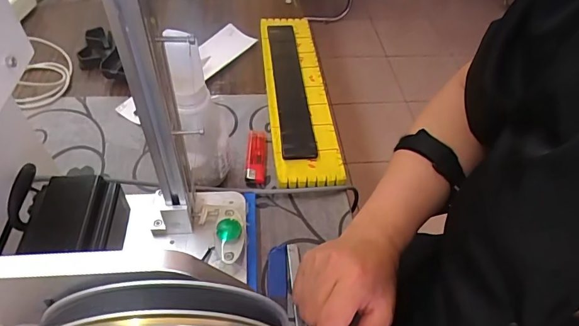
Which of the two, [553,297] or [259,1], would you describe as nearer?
[553,297]

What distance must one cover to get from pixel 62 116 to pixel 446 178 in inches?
18.39

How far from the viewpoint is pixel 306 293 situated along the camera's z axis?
337mm

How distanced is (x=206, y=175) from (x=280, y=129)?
0.12m

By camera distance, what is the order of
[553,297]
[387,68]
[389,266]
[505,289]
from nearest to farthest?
[553,297]
[505,289]
[389,266]
[387,68]

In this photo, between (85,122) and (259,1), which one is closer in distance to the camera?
(85,122)

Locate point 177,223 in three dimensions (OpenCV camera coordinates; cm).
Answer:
(-10.7, 5.7, 38.3)

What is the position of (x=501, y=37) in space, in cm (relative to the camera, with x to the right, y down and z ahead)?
(17.8, -10.5, 33.8)

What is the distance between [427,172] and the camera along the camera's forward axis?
0.41 metres

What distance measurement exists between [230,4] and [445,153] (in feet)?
1.66

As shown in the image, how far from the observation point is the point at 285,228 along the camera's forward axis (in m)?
0.43

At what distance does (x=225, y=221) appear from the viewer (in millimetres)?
368

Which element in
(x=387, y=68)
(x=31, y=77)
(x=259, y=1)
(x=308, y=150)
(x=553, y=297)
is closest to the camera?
(x=553, y=297)

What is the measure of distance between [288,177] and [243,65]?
22.0cm

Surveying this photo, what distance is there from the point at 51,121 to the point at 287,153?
30.2 centimetres

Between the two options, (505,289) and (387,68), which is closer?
(505,289)

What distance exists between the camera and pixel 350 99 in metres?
1.45

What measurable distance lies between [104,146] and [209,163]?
0.16 metres

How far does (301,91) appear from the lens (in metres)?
0.55

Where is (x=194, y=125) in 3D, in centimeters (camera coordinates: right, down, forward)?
(-9.1, -3.6, 38.7)

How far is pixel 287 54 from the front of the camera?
0.59 m

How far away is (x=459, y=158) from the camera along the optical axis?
16.70 inches

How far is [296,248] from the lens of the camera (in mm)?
411
